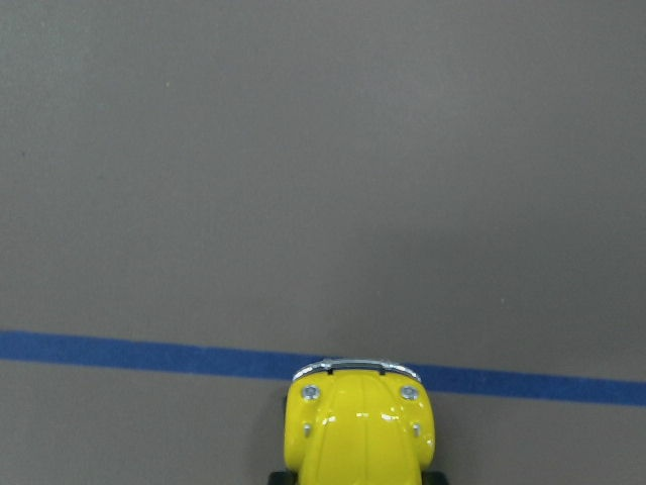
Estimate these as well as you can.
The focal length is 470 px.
[request] How far does the surface at (3, 370) lie from the point of view of this shot?
[reply] The surface at (3, 370) sits about 16.4 cm away.
[request] How far does the surface at (186, 357) lie from the point of view of this shot?
[reply] The surface at (186, 357) sits about 17.3 cm away.
[request] How far does the surface at (542, 411) lie from the point of view of this shot?
[reply] The surface at (542, 411) sits about 18.9 cm away.
[request] How far does the surface at (85, 390) lie from the point of view of this shot?
[reply] The surface at (85, 390) sits about 16.8 cm away.
[request] How far does the surface at (248, 417) lie from the point of view of this shot?
[reply] The surface at (248, 417) sits about 17.3 cm away.
